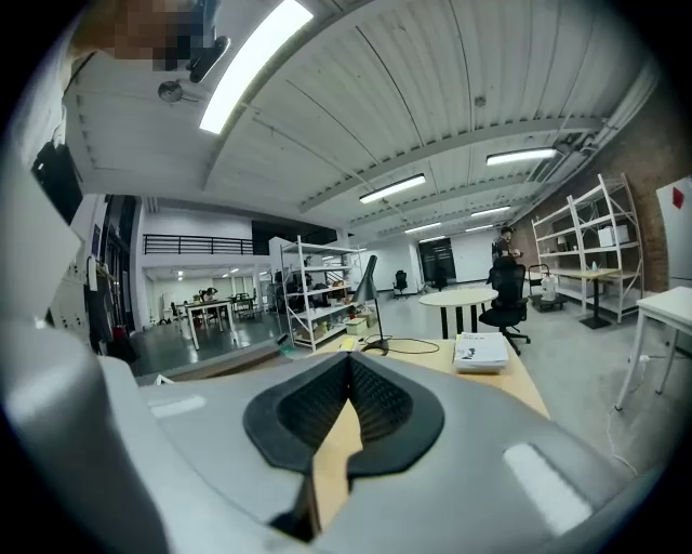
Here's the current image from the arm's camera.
1. Depth of pixel (479, 155) from the viewer, in feet?
Roughly 6.1 ft.
2. please estimate depth for pixel (372, 320)
Use feet.
Roughly 11.2 ft.
3. Tell which is farther away: pixel (460, 182) or pixel (477, 144).
Pixel (460, 182).
4. How much distance separates the camera from pixel (400, 173), in feet?
Roughly 8.1 ft.
5. How much distance separates the camera from pixel (330, 187), in feet?
Roughly 8.8 ft.
